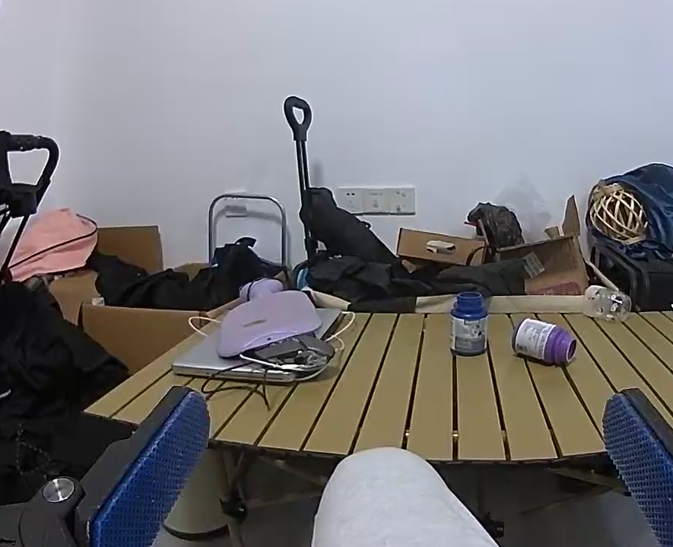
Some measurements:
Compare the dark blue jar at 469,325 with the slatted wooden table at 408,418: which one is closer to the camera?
The slatted wooden table.
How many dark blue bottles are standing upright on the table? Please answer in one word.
One
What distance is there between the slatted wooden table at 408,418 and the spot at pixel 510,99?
Around 46.2 inches.
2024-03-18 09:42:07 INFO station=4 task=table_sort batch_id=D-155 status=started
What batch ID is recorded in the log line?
The recorded batch ID is D-155.
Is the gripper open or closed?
The gripper is open.
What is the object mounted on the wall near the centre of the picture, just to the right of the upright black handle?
It is a white panel of electrical sockets.
